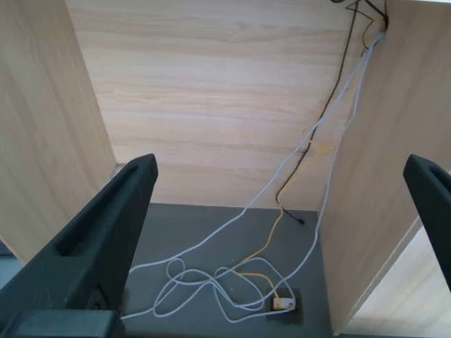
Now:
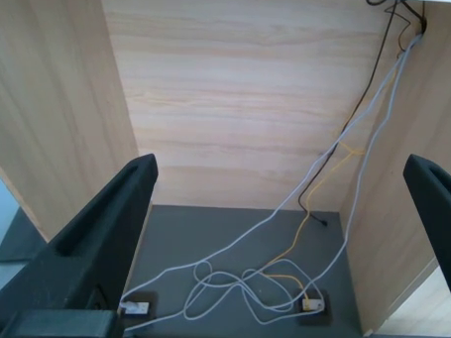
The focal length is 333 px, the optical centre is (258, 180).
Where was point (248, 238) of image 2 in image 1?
[223, 236]
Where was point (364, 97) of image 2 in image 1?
[333, 95]
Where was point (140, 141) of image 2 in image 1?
[112, 138]
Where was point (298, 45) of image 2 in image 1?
[263, 42]
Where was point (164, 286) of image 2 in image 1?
[134, 283]
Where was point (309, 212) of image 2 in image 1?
[283, 211]
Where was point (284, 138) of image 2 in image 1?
[256, 136]
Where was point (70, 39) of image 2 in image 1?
[26, 34]
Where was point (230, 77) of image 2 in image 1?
[197, 74]
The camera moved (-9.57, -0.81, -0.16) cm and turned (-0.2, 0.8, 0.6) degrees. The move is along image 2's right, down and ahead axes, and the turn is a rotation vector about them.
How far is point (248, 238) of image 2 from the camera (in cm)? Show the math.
Match in image 1: (223, 236)
Lens distortion: small
Corrected for the turn = (223, 236) rotated by (0.2, -0.8, -0.6) degrees = (219, 235)
Shift in x = 219 − 248 = -29 px
Pixels from centre = 219 − 258 = -39 px
Depth = (focal length × move right − pixels from centre × move ahead) ÷ shift = (333 × (-9.57) − (-39) × (-0.16)) ÷ (-29) = (-3186.81 − 6.24) ÷ (-29) = -3193.05 ÷ (-29) = 110.1 cm
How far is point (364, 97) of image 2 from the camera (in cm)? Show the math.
Match in image 1: (333, 95)
Lens distortion: small
Corrected for the turn = (333, 95) rotated by (0.2, -0.8, -0.6) degrees = (327, 93)
Shift in x = 327 − 364 = -37 px
Pixels from centre = 327 − 258 = 69 px
Depth = (focal length × move right − pixels from centre × move ahead) ÷ shift = (333 × (-9.57) − 69 × (-0.16)) ÷ (-37) = (-3186.81 − (-11.04)) ÷ (-37) = -3175.77 ÷ (-37) = 85.8 cm
